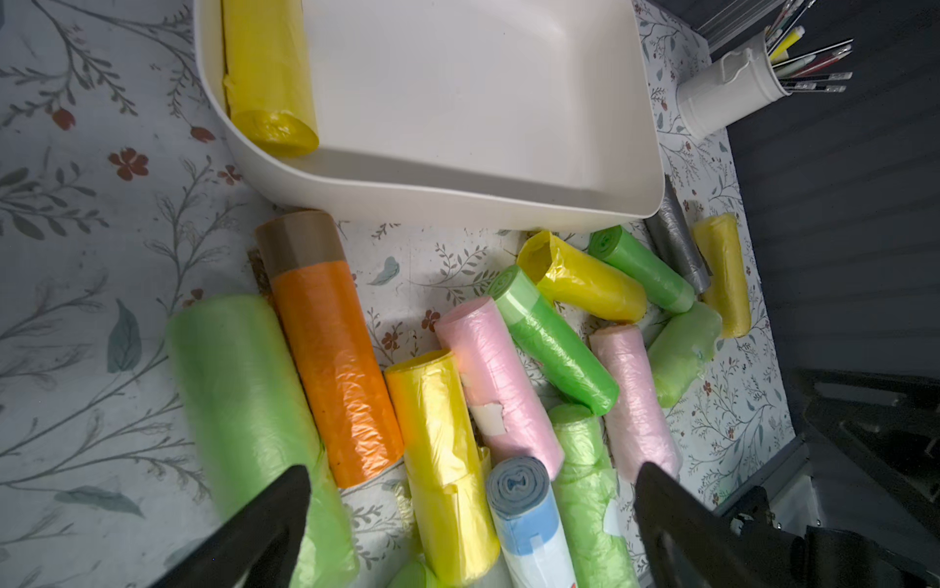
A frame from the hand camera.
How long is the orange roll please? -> 146 millimeters.
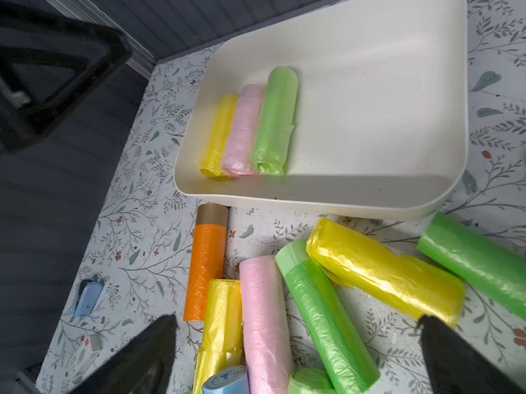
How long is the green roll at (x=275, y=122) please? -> 153 millimeters.
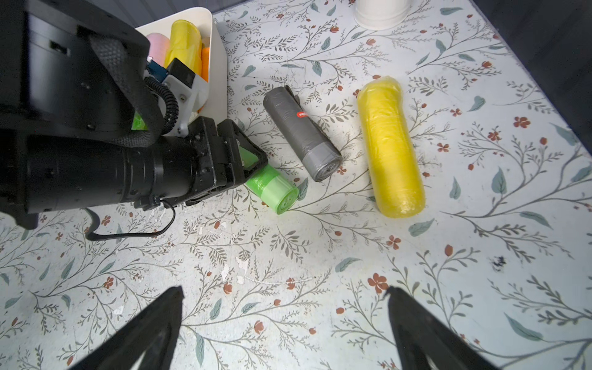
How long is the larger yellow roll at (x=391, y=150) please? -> 165 millimeters.
